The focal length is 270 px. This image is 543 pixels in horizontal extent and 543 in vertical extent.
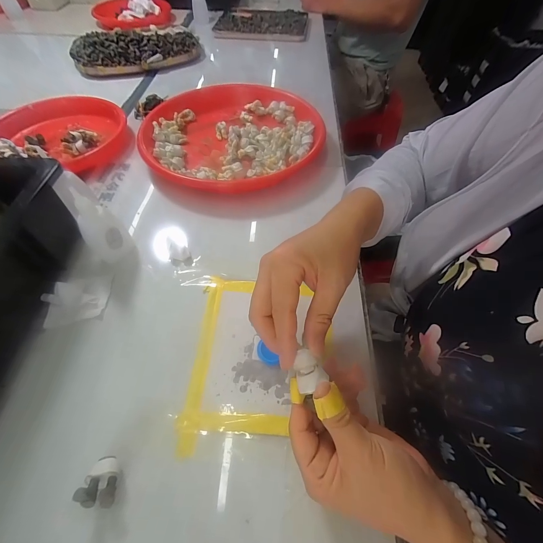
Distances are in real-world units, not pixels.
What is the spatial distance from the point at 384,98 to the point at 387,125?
0.17 metres

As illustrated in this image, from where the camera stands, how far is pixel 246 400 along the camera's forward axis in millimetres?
245

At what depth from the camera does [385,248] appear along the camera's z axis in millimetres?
357

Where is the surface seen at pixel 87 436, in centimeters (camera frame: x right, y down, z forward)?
(-15.3, 13.8, 22.8)

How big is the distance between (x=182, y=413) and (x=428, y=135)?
0.37m

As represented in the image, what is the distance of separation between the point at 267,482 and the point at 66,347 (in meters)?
0.23

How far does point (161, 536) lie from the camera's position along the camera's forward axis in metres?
0.19

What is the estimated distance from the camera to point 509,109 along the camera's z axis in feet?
0.70

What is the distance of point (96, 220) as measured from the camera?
0.29 m

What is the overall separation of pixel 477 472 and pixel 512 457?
3.3 centimetres

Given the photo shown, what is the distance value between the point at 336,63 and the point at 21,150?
1.02m

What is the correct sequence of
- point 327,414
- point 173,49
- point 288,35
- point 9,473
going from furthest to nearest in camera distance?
point 288,35, point 173,49, point 9,473, point 327,414

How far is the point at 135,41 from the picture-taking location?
63.6cm

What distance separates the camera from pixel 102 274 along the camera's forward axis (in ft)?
1.05

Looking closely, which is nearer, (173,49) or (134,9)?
(173,49)

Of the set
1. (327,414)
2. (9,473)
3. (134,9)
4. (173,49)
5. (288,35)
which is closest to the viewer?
(327,414)

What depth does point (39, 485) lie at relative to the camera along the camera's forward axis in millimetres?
210

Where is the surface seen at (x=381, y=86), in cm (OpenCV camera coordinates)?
(40.5, -68.0, 100.7)

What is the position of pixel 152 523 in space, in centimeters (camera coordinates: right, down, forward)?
(-8.7, 18.3, 19.9)

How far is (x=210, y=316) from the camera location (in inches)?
11.41

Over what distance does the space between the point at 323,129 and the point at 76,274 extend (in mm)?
421

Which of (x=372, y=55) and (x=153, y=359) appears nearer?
(x=153, y=359)

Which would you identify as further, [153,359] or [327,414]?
[153,359]
